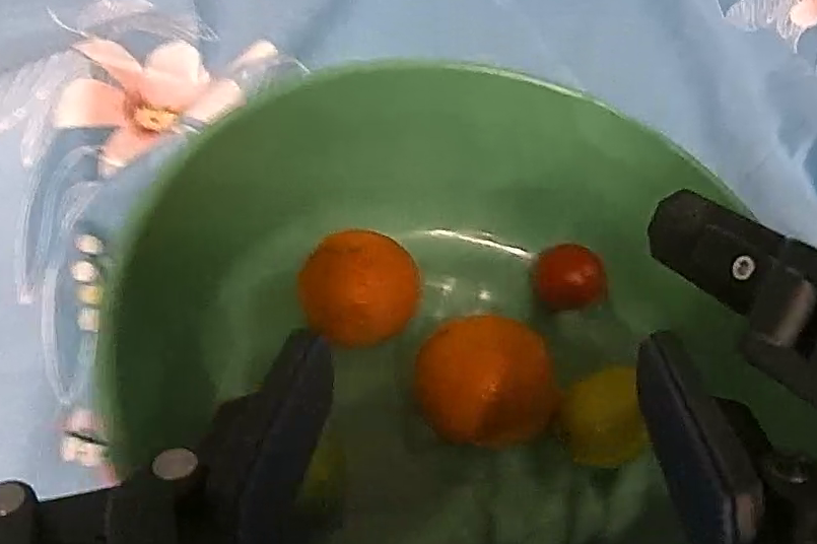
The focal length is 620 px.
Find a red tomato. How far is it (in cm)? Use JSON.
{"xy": [571, 280], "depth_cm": 22.2}
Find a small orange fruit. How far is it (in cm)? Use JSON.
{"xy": [357, 280], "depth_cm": 19.5}
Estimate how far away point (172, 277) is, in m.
0.156
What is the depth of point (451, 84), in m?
0.217
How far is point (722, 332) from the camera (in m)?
0.205
